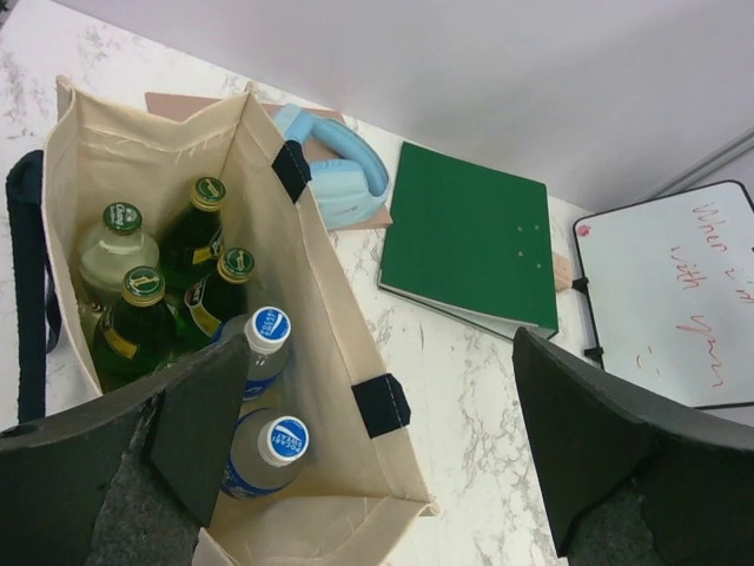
In the real world, how wide is the green binder? Roughly is fine. Write numbers in words.
Twenty-seven centimetres
Out of the green bottle cap at (143, 282) and the green binder, which one is the farther away?
The green binder
From where this photo was taken, how far away is the canvas bag? Roughly is fine. Write numbers in words.
Thirty-three centimetres
Q: distance between the green bottle cap at (143, 282) and the green binder at (467, 254)? Roughly is fine. Write numbers in words.
Fifty centimetres
